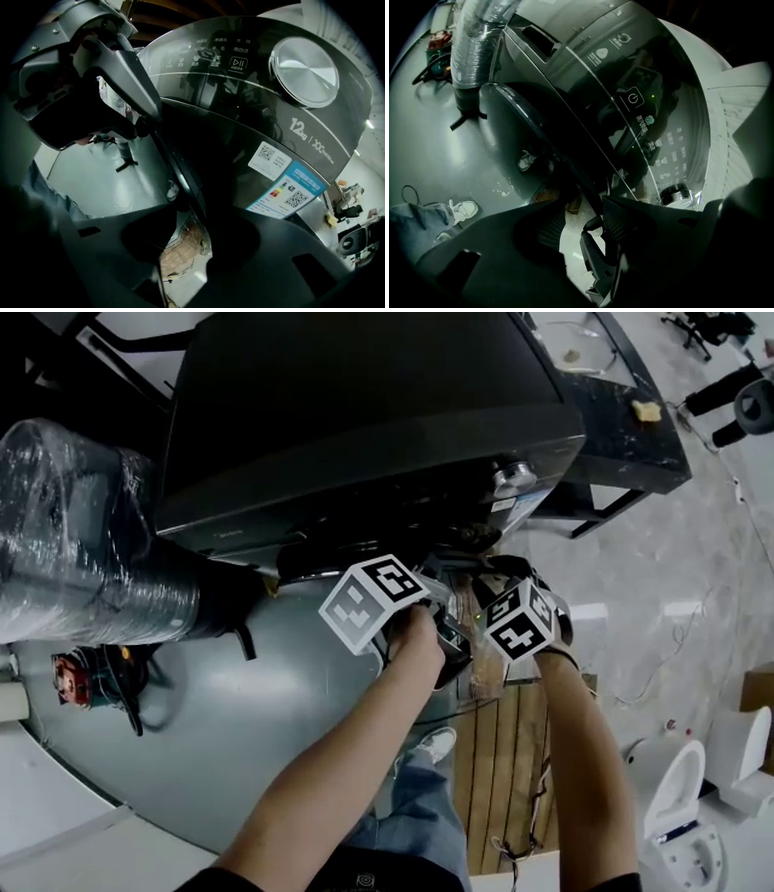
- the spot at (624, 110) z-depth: 0.077 meters
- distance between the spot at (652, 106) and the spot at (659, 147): 0.045 meters
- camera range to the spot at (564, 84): 0.083 meters
